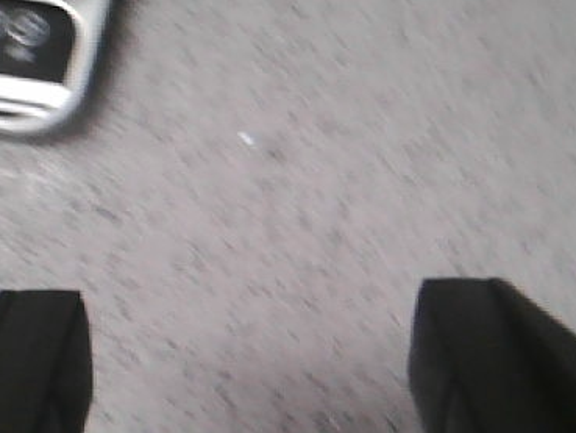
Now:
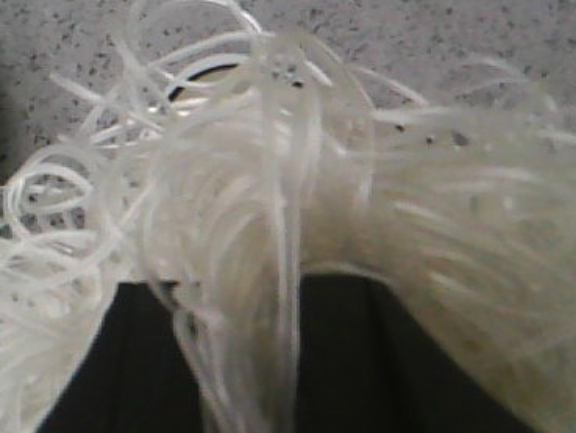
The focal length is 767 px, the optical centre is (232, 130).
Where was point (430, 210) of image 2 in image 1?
out of view
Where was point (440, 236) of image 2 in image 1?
out of view
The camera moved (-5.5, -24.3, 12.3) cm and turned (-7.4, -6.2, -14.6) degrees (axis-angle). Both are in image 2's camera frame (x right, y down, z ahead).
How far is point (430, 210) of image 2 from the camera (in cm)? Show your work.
Same point in image 1: out of view, so can't triangulate
Estimated depth ≈ 13.4 cm
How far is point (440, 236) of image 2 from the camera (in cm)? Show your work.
Same point in image 1: out of view, so can't triangulate
Estimated depth ≈ 13.2 cm
